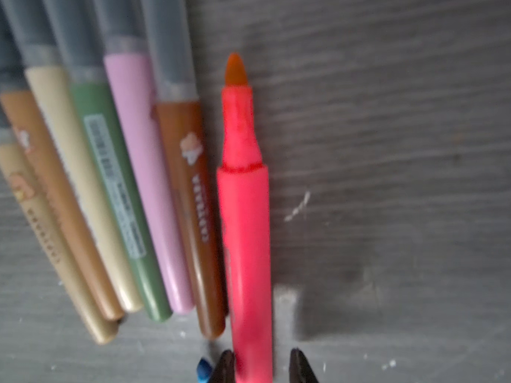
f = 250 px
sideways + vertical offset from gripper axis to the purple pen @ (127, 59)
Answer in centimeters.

Left by 3.3 cm, up by 9.3 cm

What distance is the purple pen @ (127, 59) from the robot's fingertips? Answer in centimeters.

9.9 cm

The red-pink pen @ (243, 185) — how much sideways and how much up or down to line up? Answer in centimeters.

Left by 0.5 cm, up by 6.4 cm

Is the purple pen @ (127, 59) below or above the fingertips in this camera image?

Above

